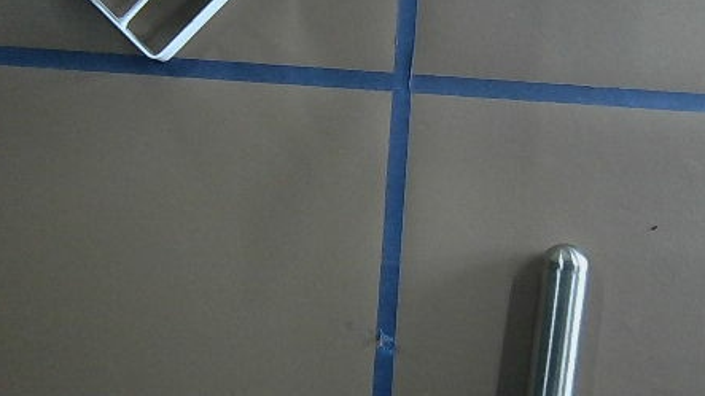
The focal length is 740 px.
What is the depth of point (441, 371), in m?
0.38
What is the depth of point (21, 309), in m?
0.37
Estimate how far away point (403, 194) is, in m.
0.38
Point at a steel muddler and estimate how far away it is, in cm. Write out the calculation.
Location: (546, 380)
Opposite edges: (530, 378), (575, 383)
Span in pixels = sqrt((575 - 530)^2 + (383 - 378)^2) = 45 px
Actual span: about 2.2 cm
Distance from the camera = focal length * actual span / span in pixels = 740 * 2.2 / 45 = 36.2 cm
